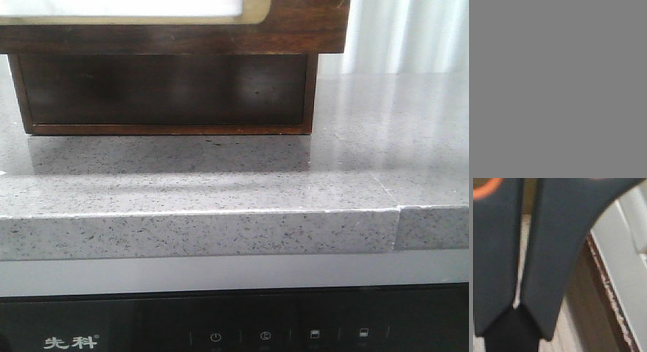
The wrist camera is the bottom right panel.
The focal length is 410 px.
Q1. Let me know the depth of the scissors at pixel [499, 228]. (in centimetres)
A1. I'd say 8.9 centimetres.

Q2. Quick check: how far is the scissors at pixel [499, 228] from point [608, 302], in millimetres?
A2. Close to 210 millimetres.

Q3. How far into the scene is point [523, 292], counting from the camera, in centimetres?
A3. Looks like 9.3 centimetres.

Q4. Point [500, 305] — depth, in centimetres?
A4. 9.4 centimetres or so.

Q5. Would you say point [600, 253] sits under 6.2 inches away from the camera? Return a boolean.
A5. false

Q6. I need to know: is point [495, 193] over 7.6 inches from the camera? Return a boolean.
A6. false

